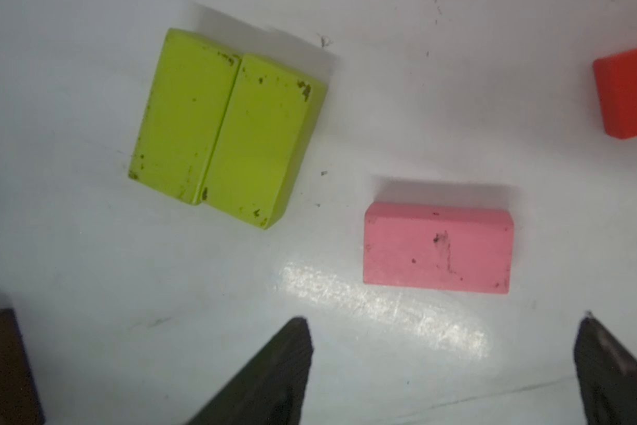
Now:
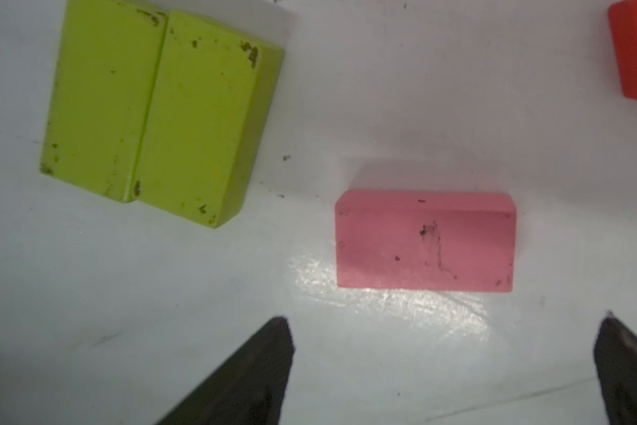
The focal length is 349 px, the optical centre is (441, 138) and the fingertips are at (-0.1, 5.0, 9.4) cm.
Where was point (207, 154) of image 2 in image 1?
[264, 168]
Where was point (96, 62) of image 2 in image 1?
[182, 92]
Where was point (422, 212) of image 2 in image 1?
[436, 223]
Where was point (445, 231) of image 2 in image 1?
[454, 239]
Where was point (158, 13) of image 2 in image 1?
[234, 56]
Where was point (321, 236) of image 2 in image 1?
[350, 239]
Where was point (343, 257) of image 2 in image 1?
[369, 258]
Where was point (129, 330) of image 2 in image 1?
[181, 315]
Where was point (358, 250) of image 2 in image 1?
[382, 253]
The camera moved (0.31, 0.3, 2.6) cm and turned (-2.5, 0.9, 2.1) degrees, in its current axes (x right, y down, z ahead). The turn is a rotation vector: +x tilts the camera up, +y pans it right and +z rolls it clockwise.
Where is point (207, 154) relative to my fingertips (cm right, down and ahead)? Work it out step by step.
Same point in image 1: (264, 168)
Lens distortion: small
Corrected for the turn = (264, 168) rotated by (2.5, -0.9, -2.1) degrees = (259, 159)
Disparity in x = 259 - 207 = 52 px
Pixels from centre = 259 - 441 = -182 px
Depth = (focal length * move right - pixels from centre * move ahead) / disparity = (349 * 0.31 - (-182) * 2.6) / 52 = (108.19 - (-473.2)) / 52 = 581.39 / 52 = 11.2 cm
Right of the camera = (x - centre x) * depth / focal length = (207 - 441) * 11.2 / 349 = -7.5 cm
Down from the camera = (y - centre y) * depth / focal length = (154 - 138) * 11.2 / 349 = 0.5 cm
Offset = (right, down, depth) - fingertips = (-7.5, 0.5, 11.2) - (-0.1, 5.0, 9.4) = (-7.4, -4.5, 1.8) cm
Between the fingers? no
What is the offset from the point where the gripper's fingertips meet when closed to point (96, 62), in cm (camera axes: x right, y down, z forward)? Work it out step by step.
Same point in image 1: (182, 92)
Lens distortion: small
Corrected for the turn = (182, 92) rotated by (2.5, -0.9, -2.1) degrees = (170, 86)
Disparity in x = 170 - 96 = 74 px
Pixels from centre = 170 - 441 = -271 px
Depth = (focal length * move right - pixels from centre * move ahead) / disparity = (349 * 0.31 - (-271) * 2.6) / 74 = (108.19 - (-704.6)) / 74 = 812.79 / 74 = 11.0 cm
Right of the camera ~ -10.9 cm
Down from the camera ~ -2.2 cm
Offset = (right, down, depth) - fingertips = (-10.9, -2.2, 11.0) - (-0.1, 5.0, 9.4) = (-10.8, -7.2, 1.6) cm
Between the fingers? no
